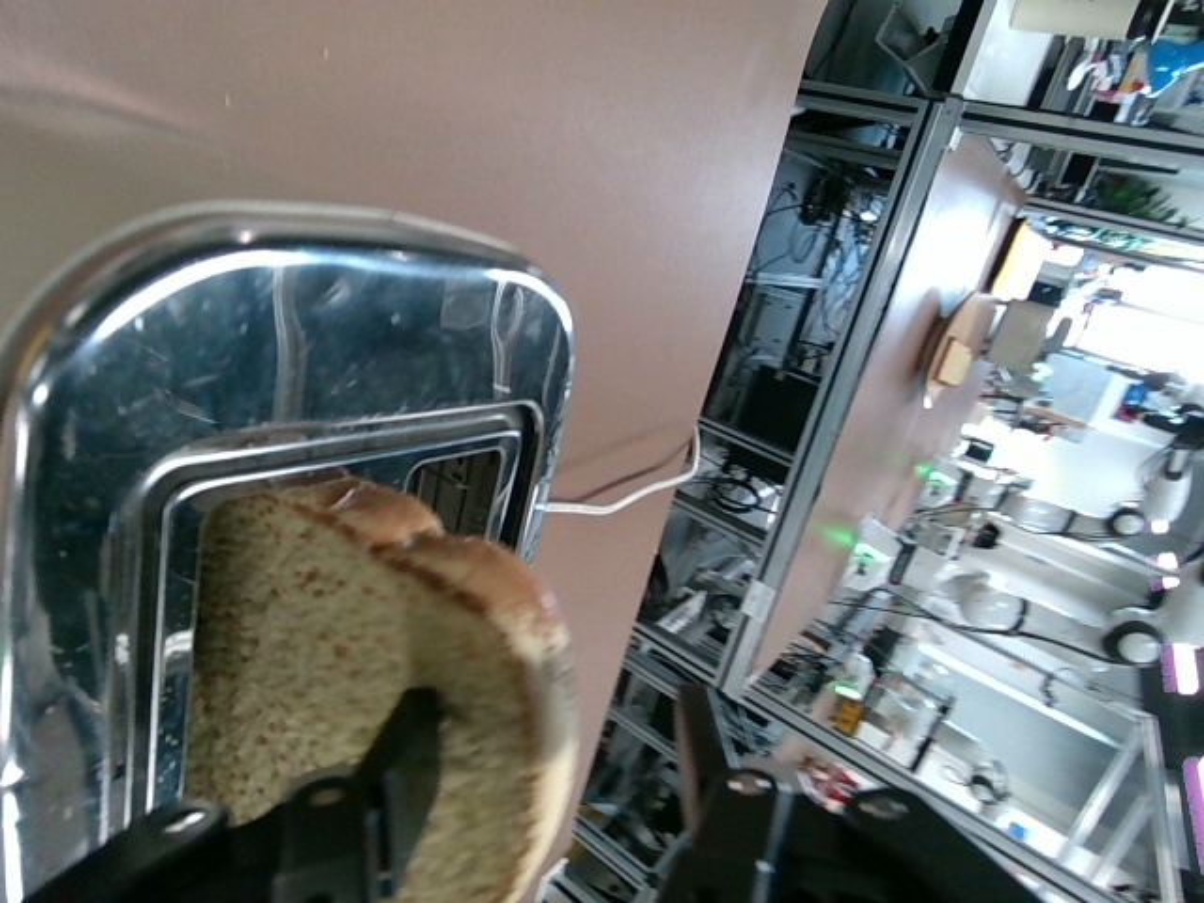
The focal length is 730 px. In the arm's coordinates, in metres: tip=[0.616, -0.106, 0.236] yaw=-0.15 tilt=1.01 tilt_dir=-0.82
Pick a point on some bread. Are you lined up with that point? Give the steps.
Bread: at (360, 698)
Going straight down, the gripper lands at: (558, 719)
Error right in the picture ~ -0.026 m
Error up in the picture ~ 0.006 m
Picture right, in the arm's axes = (cos(yaw), sin(yaw)) = (cos(-0.15), sin(-0.15)) = (0.989, -0.149)
Picture up, in the arm's axes = (-sin(yaw), cos(yaw)) = (0.149, 0.989)
Move = error right * picture right + error up * picture up = -0.026 * (0.989, -0.149) + 0.006 * (0.149, 0.989) = (-0.025, 0.010) m
Target = tip + move = (0.616, -0.106) + (-0.025, 0.010) = (0.591, -0.096) m
Distance to move = sqrt((-0.025)**2 + 0.010**2) = 0.027 m
Lined up (within 0.02 m)? 0.027 >= 0.02, so no
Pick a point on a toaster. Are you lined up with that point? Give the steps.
Toaster: at (285, 377)
Going straight down, the gripper lands at: (558, 719)
Error right in the picture ~ -0.010 m
Error up in the picture ~ 0.073 m
Picture right, in the arm's axes = (cos(yaw), sin(yaw)) = (cos(-0.15), sin(-0.15)) = (0.989, -0.149)
Picture up, in the arm's axes = (-sin(yaw), cos(yaw)) = (0.149, 0.989)
Move = error right * picture right + error up * picture up = -0.010 * (0.989, -0.149) + 0.073 * (0.149, 0.989) = (0.001, 0.074) m
Target = tip + move = (0.616, -0.106) + (0.001, 0.074) = (0.617, -0.032) m
Distance to move = sqrt(0.001**2 + 0.074**2) = 0.074 m
Lined up (within 0.02 m)? 0.074 >= 0.02, so no
